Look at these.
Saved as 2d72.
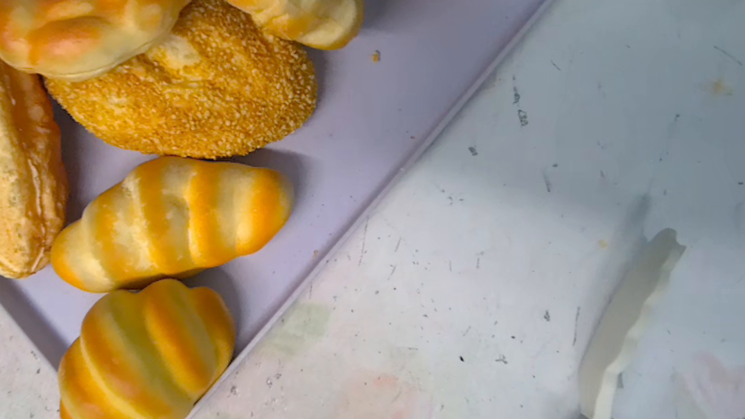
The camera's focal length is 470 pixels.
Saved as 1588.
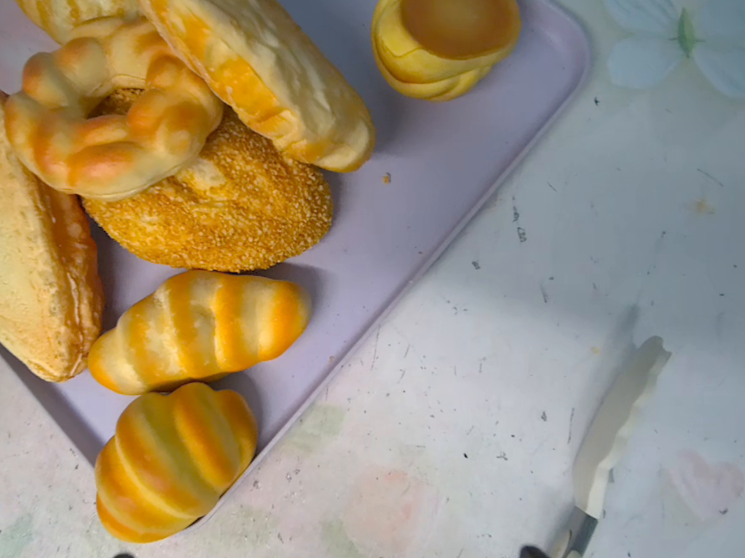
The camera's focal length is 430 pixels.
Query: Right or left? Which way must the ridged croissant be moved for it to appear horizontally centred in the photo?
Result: right
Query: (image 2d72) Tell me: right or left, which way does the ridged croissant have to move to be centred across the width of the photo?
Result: right
